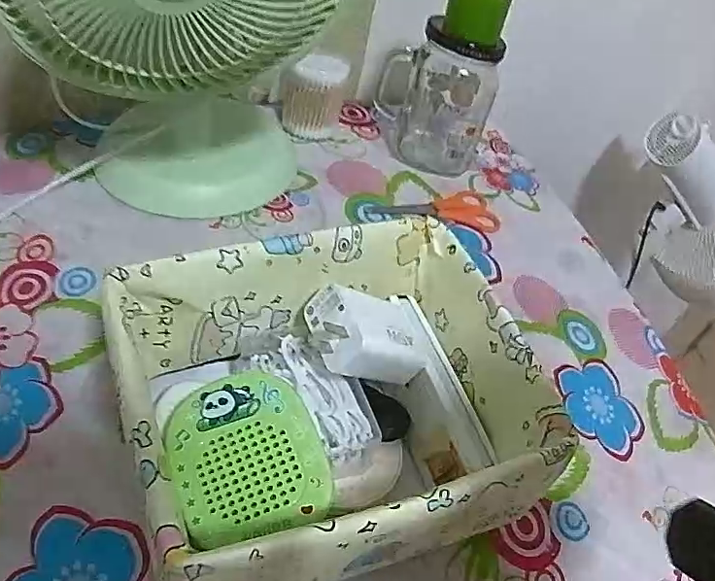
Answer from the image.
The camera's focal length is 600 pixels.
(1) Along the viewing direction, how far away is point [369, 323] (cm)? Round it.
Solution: 31
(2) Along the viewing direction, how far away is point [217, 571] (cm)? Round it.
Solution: 19
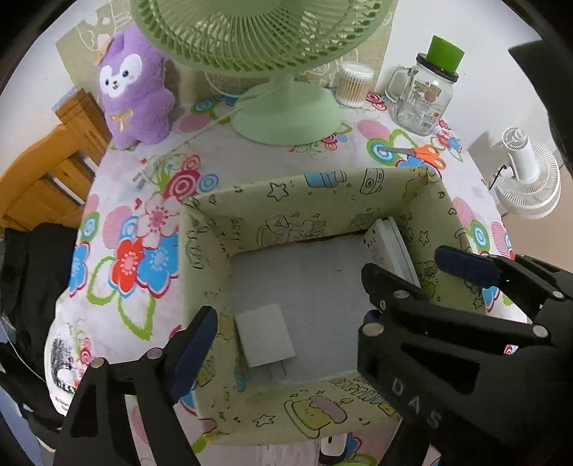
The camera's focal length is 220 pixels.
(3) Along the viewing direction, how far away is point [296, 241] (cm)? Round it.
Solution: 22
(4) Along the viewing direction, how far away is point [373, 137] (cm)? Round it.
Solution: 29
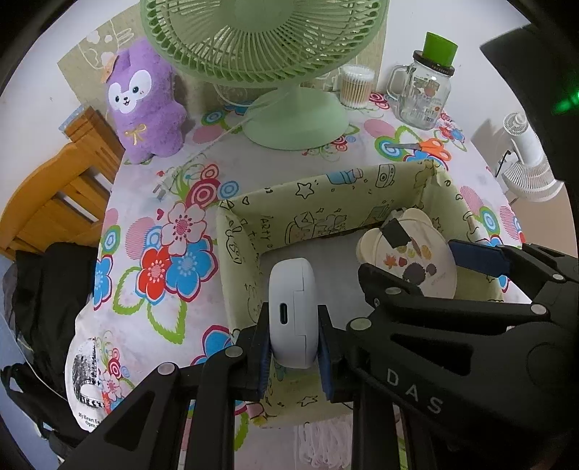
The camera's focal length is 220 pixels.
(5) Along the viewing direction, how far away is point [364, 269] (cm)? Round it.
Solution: 12
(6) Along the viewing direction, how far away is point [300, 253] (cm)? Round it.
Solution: 23
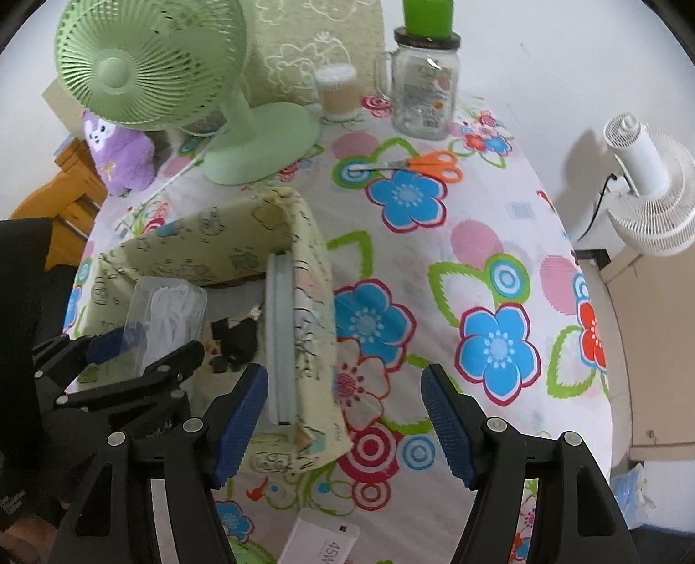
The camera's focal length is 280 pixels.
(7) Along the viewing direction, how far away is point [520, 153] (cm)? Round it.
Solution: 29
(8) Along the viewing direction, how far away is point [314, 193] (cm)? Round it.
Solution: 29
